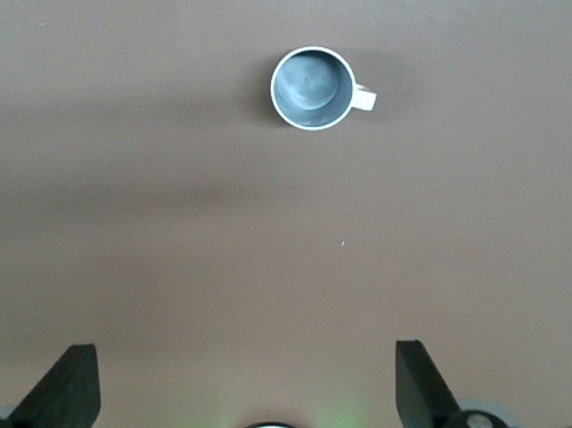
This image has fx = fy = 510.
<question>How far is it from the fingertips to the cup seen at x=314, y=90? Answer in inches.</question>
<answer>17.6in</answer>
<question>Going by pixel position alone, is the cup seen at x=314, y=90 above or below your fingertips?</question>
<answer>above</answer>
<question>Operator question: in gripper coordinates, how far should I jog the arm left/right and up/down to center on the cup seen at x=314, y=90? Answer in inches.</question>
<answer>right: 2.1in; up: 3.8in</answer>
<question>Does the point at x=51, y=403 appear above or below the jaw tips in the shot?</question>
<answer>below</answer>
